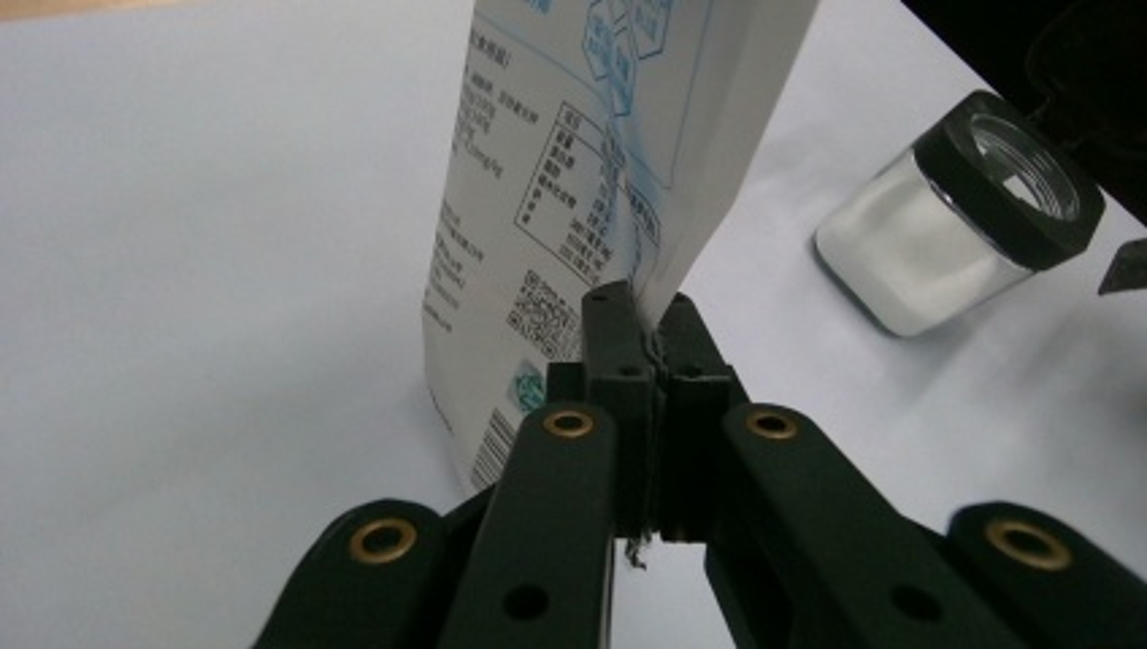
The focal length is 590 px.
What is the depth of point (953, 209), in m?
0.232
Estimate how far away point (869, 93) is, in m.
0.400
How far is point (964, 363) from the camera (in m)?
0.295
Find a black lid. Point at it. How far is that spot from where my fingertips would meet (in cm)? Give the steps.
Where the fingertips would meet: at (626, 335), depth: about 11.2 cm
Black lid: at (1040, 236), depth: about 21.7 cm
Ahead = object depth - fingertip depth = 21.7 - 11.2 = 10.5 cm
Right of the fingertips: about 16.4 cm
Down from the fingertips: about -3.5 cm
Total distance = sqrt(ahead^2 + right^2 + down^2) = sqrt(10.5^2 + 16.4^2 + (-3.5)^2) = 19.8 cm
